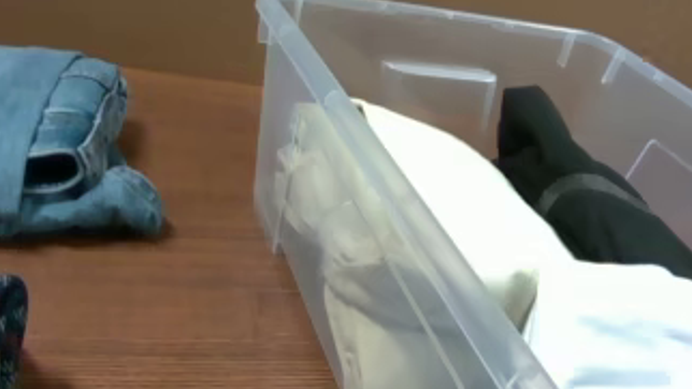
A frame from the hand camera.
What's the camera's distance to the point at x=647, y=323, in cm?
29.2 centimetres.
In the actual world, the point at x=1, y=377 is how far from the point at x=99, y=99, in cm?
20.2 centimetres.
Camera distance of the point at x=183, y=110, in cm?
53.3 centimetres.
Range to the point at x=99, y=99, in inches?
16.3 inches.
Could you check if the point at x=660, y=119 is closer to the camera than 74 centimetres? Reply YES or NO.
YES.
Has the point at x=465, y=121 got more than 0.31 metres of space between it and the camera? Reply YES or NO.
YES.
